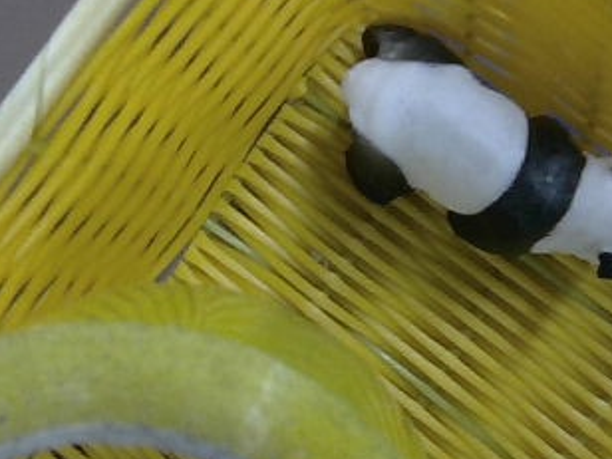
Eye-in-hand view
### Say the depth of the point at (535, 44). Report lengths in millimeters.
about 215 mm

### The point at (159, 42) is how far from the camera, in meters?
about 0.196 m

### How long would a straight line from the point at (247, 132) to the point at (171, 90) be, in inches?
about 1.5 in

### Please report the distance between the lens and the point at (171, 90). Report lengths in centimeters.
about 20.9 cm

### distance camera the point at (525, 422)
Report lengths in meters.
about 0.243 m

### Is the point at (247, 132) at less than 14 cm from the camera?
no

